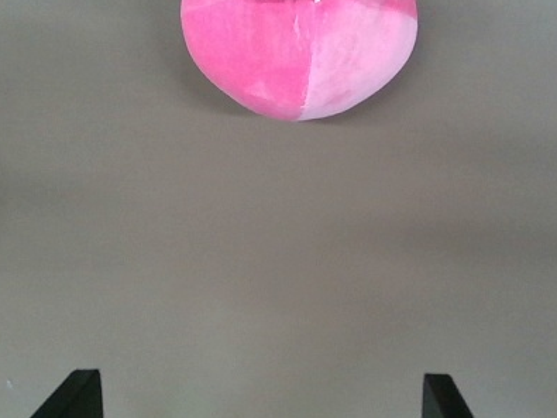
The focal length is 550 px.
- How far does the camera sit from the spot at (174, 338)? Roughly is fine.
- Approximately 63cm.
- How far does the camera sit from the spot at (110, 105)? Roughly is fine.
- Approximately 53cm.
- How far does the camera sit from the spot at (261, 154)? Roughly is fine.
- Approximately 55cm.
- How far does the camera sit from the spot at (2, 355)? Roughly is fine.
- Approximately 65cm.
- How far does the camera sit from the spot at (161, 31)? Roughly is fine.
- Approximately 51cm.
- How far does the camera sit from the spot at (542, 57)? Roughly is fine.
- Approximately 50cm.
